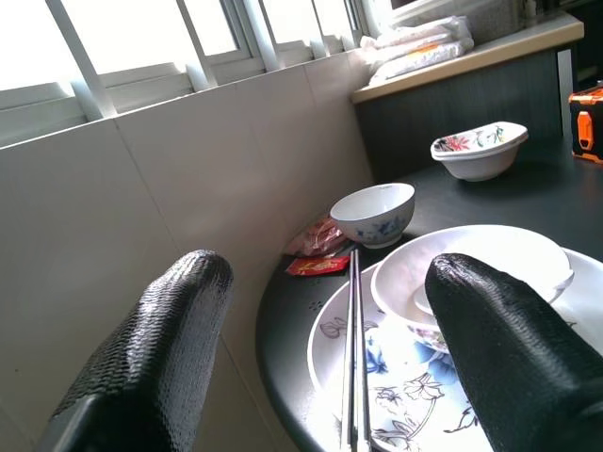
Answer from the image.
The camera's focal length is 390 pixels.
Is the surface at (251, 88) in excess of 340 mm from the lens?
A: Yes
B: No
A
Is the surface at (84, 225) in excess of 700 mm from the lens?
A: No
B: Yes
A
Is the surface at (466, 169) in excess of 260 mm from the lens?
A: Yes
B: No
A
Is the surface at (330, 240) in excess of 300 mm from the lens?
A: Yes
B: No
A
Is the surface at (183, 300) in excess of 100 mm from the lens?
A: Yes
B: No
B
